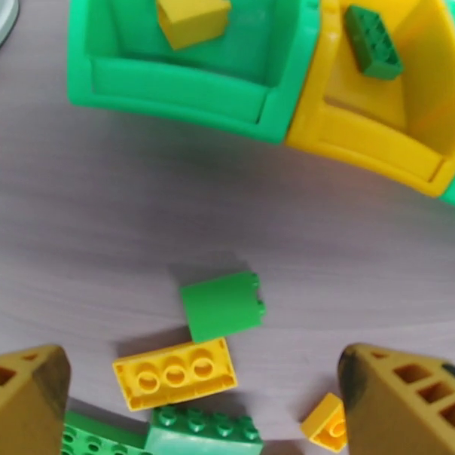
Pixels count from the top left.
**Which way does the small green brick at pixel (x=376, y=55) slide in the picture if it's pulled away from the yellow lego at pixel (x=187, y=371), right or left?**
Right

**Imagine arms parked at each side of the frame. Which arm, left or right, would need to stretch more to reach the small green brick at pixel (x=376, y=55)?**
Left

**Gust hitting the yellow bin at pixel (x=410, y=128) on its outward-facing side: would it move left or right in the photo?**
Left

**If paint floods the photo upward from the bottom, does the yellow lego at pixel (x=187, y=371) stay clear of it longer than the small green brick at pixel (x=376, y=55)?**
No

